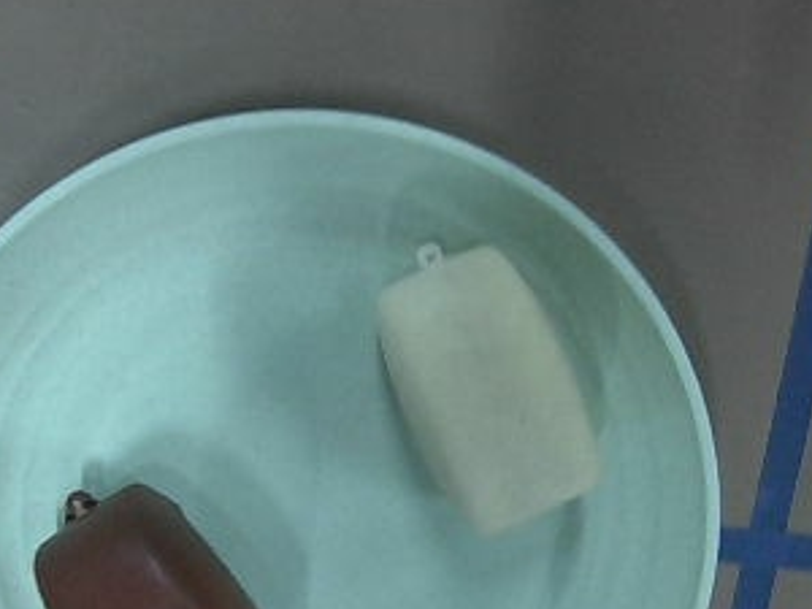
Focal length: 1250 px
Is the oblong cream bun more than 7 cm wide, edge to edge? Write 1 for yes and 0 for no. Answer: 0
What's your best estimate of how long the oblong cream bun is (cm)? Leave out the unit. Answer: 7
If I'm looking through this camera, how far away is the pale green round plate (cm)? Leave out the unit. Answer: 30
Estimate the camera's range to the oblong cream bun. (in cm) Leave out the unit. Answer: 28
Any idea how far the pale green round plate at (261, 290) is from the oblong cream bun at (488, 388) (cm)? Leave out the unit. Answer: 6
